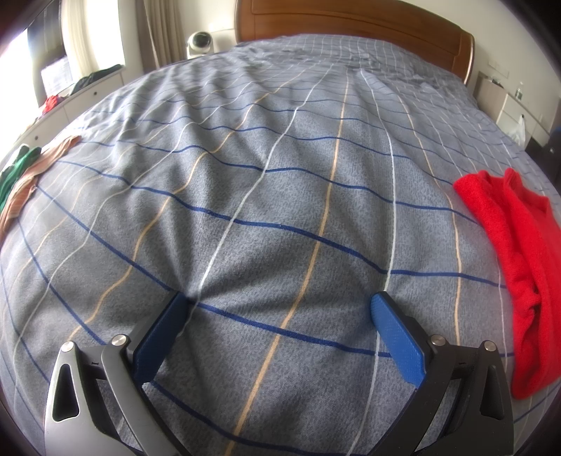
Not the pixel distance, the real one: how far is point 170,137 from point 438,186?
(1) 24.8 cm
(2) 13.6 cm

(1)

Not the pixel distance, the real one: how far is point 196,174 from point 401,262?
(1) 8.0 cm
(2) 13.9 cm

(2)

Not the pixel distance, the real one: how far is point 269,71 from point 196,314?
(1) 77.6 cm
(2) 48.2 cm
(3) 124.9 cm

(2)

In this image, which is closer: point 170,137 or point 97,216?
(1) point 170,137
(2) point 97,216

(2)

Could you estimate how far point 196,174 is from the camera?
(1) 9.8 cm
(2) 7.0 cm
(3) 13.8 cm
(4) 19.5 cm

(3)

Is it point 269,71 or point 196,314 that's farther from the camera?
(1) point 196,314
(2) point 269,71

(2)

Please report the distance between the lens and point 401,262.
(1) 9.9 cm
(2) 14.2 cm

(1)

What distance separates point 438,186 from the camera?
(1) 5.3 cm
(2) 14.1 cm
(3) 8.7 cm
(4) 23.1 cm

(2)

